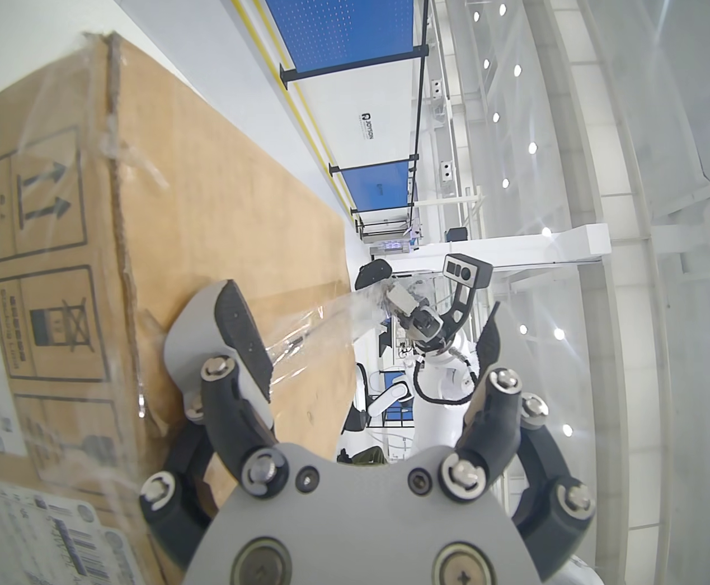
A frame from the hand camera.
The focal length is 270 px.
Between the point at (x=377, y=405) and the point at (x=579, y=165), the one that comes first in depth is the point at (x=377, y=405).
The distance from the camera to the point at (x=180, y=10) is 1.05 meters.
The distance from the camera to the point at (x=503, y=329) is 0.10 meters.
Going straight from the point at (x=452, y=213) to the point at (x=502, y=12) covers 5.37 meters.
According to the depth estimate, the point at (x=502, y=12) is 6.28 meters from the camera.
